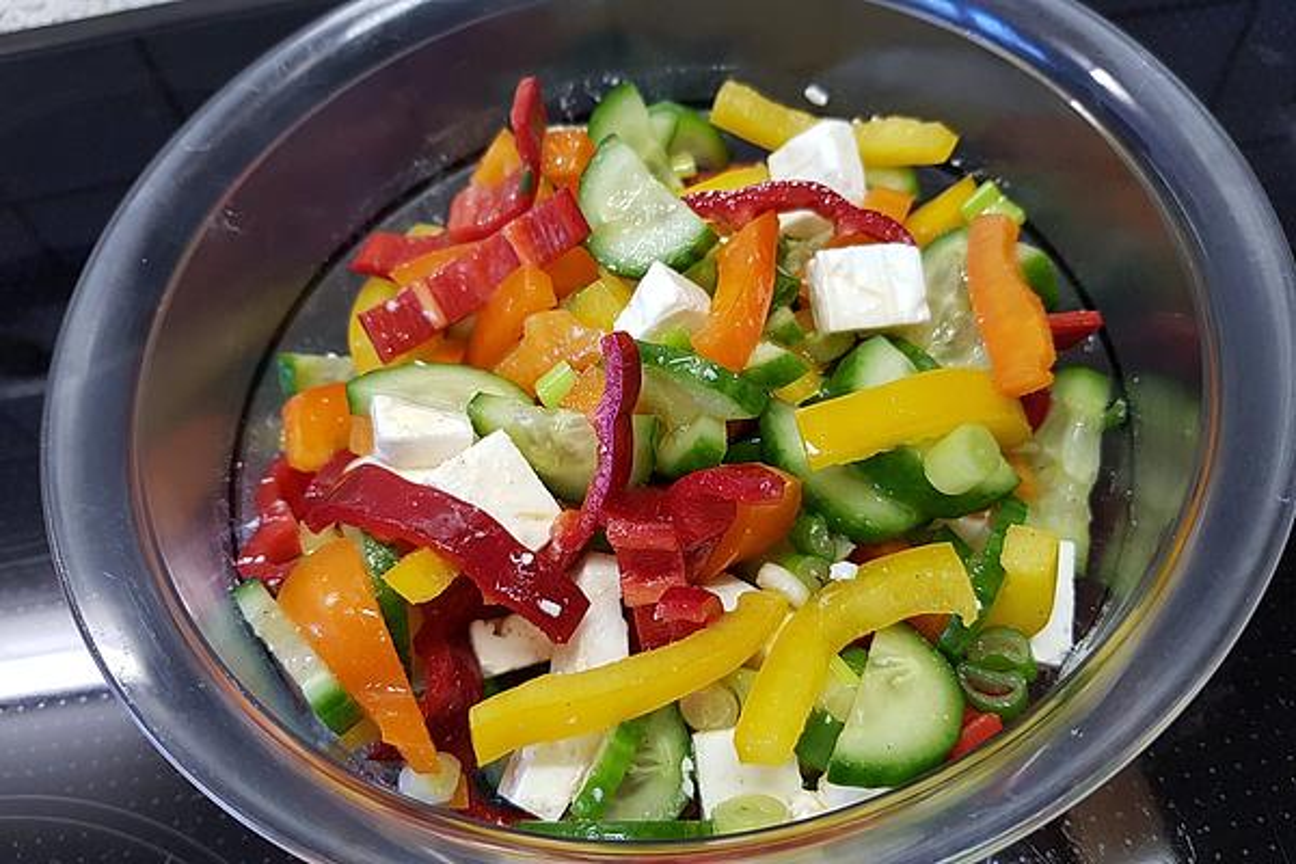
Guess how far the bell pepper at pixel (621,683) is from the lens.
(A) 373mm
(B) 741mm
(A) 373mm
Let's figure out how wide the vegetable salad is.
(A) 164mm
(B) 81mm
(A) 164mm
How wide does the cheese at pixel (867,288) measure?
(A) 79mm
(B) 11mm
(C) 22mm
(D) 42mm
(C) 22mm
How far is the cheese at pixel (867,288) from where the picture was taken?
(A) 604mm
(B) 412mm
(B) 412mm
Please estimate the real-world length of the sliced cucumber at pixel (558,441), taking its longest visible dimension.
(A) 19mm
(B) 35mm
(B) 35mm
